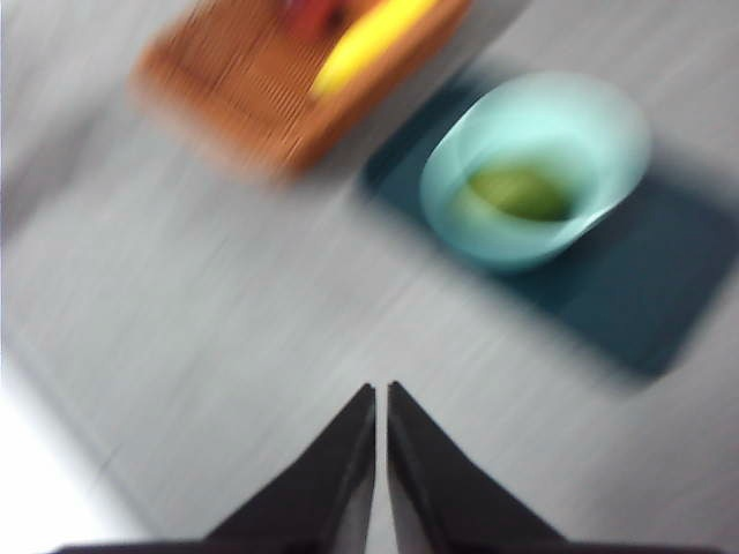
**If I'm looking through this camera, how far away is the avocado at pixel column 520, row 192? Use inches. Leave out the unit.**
13.4

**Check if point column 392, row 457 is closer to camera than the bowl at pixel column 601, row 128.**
yes

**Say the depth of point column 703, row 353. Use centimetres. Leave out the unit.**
33.0

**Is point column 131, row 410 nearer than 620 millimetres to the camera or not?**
yes

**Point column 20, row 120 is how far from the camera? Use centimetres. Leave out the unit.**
53.5

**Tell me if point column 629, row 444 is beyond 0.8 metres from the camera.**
no

